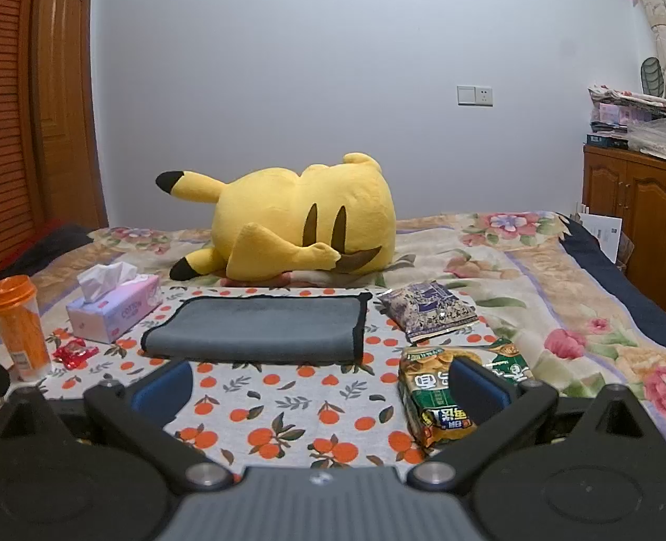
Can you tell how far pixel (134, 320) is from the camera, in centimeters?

About 57.9 cm.

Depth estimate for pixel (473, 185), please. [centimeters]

About 177.1 cm.

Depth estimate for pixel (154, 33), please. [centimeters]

About 160.8 cm.

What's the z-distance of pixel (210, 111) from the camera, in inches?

About 68.9 in.

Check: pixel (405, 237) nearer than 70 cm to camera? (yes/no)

No.

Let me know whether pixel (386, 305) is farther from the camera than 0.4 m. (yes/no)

Yes.

